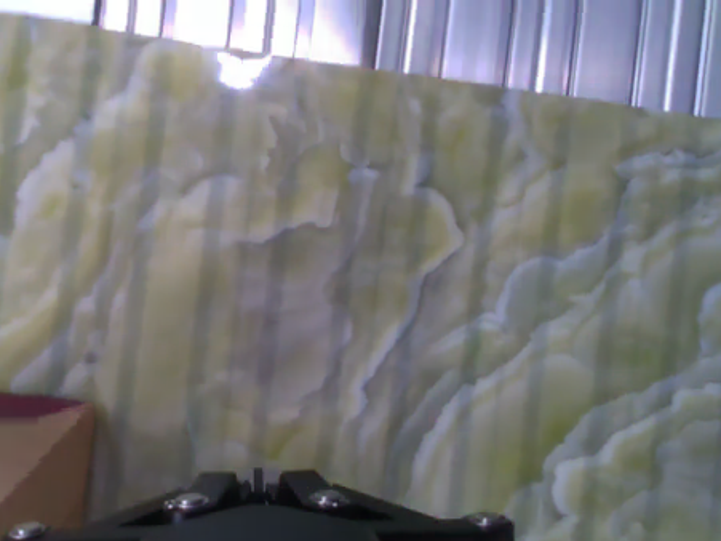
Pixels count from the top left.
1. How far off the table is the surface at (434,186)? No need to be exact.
0.00 m
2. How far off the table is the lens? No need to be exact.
0.42 m
